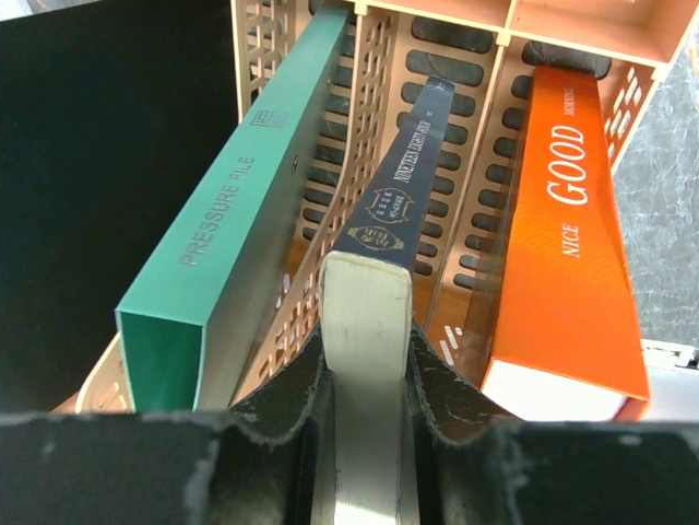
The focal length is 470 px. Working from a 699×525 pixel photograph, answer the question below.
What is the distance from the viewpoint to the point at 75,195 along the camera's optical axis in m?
0.299

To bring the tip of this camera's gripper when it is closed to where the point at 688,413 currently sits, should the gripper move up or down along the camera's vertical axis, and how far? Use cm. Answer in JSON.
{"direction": "down", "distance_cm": 13.3}

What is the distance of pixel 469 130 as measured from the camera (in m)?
0.362

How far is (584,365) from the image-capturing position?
120 mm

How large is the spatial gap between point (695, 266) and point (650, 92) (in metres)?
0.206

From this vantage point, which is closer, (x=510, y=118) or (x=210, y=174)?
(x=210, y=174)

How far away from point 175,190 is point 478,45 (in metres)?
0.243

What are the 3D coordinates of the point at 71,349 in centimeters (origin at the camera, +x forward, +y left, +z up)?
(32.3, 18.4, -5.8)

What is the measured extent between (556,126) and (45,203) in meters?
0.293

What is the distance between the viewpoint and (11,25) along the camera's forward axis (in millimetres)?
257

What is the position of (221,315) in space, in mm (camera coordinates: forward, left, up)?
(127, 34, -14)

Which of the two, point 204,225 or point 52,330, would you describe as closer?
point 204,225

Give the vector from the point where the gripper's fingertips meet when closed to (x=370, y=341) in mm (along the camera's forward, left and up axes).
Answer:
(-46, 2, 2)

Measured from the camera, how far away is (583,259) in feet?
0.508

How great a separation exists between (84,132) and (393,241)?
0.265 meters

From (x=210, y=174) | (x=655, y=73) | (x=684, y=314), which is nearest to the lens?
(x=210, y=174)

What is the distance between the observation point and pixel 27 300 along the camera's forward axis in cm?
29.3

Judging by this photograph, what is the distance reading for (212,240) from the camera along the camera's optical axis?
131mm

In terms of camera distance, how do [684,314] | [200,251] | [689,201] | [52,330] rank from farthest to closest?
[684,314] > [689,201] > [52,330] > [200,251]

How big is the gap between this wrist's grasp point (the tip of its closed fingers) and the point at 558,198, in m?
0.097

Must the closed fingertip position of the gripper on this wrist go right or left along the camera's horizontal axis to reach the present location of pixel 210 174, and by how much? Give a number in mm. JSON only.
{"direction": "left", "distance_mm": 51}

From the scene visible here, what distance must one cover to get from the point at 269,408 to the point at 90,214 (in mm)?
278

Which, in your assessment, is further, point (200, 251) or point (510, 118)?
point (510, 118)

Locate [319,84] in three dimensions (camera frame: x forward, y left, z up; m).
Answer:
(0.233, 0.014, 0.087)

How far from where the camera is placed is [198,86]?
0.348m

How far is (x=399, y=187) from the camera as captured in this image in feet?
0.419
